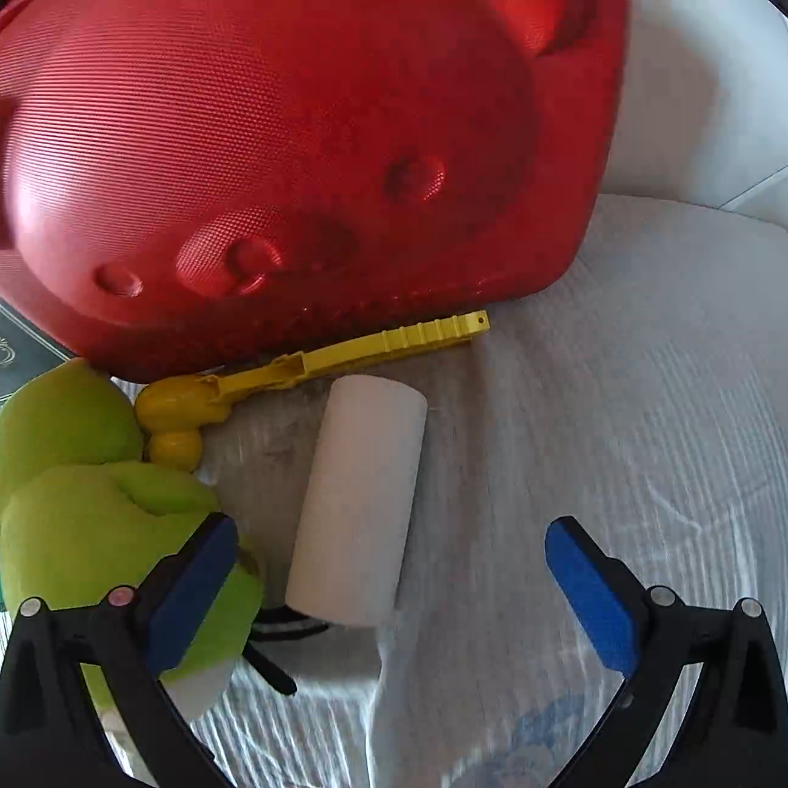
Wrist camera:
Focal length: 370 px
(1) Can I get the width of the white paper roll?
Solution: 4.3 centimetres
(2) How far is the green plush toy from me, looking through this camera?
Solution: 10.2 centimetres
